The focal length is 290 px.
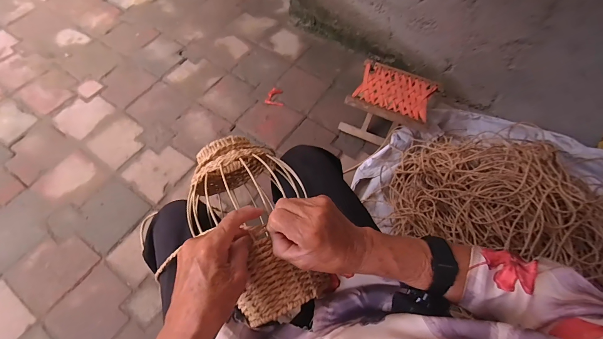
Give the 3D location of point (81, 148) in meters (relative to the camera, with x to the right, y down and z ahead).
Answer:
(-0.817, -0.076, 1.067)

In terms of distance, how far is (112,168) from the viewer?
102.8 centimetres

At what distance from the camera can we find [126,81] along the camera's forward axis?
1217 mm

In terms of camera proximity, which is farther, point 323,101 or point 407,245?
point 323,101

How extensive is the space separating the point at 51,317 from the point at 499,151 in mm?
1420

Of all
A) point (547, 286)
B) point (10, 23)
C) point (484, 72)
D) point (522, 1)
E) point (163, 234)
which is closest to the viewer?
point (547, 286)

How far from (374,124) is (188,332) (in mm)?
1055

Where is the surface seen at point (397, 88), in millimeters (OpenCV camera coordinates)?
(340, -290, 1023)

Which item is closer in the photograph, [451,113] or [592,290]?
[592,290]

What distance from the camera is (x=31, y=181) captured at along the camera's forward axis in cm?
101.8

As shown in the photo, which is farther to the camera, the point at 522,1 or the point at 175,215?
the point at 522,1

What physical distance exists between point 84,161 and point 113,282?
18.59 inches

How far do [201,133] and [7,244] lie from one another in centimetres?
68.9

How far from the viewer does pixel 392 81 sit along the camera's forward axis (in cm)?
103.6

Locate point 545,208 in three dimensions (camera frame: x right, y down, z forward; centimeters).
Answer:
(73.8, 11.8, 86.9)

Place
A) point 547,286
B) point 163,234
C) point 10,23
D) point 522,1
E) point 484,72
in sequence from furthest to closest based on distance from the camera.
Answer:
1. point 10,23
2. point 484,72
3. point 522,1
4. point 163,234
5. point 547,286

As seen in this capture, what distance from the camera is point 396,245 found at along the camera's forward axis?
34.0 centimetres

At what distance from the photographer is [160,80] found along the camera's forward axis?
1.23 meters

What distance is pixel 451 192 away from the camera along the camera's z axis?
888 millimetres

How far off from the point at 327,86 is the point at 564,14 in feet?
2.51

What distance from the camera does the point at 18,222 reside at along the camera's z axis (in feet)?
3.10

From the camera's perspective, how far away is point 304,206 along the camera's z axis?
0.31 m

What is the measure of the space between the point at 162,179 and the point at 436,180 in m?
0.93
